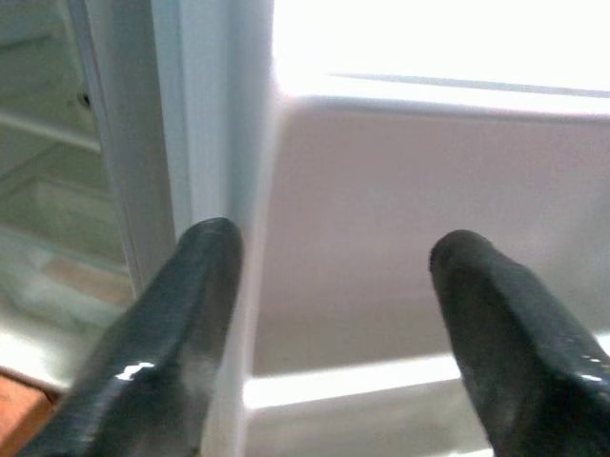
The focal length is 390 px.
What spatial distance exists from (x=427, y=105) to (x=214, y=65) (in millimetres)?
64

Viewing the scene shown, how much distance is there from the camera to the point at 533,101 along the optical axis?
12.5cm

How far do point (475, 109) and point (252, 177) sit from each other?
0.075m

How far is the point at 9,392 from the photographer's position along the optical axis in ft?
2.120

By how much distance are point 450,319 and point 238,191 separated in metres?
0.076

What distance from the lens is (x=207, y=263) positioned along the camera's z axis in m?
0.074

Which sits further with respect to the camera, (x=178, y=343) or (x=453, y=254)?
(x=453, y=254)

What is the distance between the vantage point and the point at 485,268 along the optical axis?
0.077 metres

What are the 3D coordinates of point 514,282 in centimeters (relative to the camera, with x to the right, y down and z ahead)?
(3.9, 1.1, 7.1)

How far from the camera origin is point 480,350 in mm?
74

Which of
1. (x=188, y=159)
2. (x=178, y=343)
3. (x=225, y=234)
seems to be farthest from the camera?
(x=188, y=159)

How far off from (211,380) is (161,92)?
99 mm

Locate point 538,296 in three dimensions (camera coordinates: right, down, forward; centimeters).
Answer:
(4.1, 1.3, 6.7)

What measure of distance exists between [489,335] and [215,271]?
5.4cm

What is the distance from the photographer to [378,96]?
110 millimetres

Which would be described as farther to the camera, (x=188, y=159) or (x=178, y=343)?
(x=188, y=159)

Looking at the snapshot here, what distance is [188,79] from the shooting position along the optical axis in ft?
0.379

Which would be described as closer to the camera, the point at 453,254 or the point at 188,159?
the point at 453,254

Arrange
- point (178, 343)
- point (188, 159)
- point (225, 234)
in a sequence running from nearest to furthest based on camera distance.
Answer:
1. point (178, 343)
2. point (225, 234)
3. point (188, 159)

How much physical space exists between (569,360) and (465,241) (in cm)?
3.9

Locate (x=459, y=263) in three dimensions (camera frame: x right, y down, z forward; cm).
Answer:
(3.4, 0.9, 8.5)

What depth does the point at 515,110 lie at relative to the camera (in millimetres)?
124

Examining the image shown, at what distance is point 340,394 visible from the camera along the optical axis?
24.1cm
